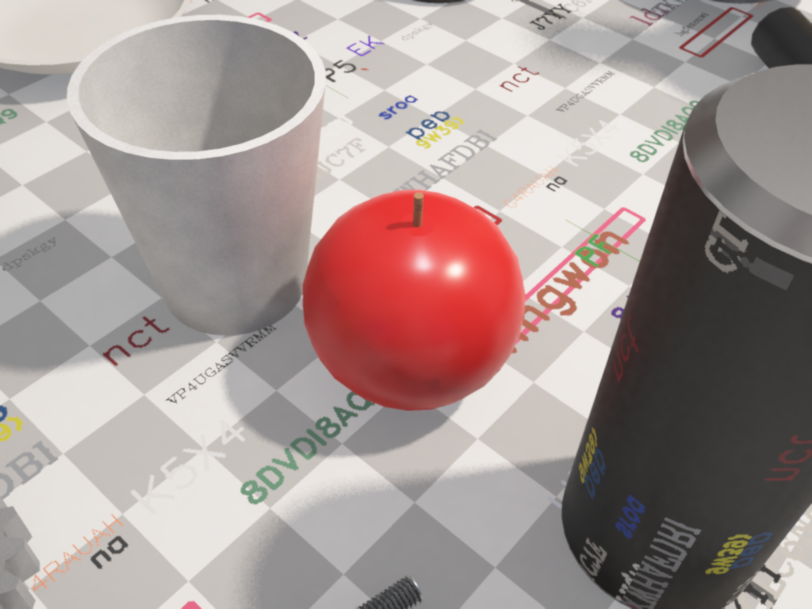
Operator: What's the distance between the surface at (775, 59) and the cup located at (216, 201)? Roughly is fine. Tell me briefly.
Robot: Around 275 millimetres.
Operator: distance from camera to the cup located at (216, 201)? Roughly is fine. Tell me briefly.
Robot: Close to 225 millimetres.
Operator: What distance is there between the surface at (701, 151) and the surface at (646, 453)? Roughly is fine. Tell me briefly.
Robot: Just about 68 millimetres.
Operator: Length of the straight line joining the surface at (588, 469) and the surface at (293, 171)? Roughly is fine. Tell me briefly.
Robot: Best guess: 112 millimetres.
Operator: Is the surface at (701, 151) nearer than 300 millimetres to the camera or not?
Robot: Yep
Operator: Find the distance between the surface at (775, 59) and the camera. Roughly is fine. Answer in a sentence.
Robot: I'd estimate 376 millimetres.
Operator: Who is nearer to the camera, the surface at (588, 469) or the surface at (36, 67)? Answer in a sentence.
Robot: It looks like the surface at (588, 469) is nearer.
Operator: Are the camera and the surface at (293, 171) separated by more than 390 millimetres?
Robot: Nope
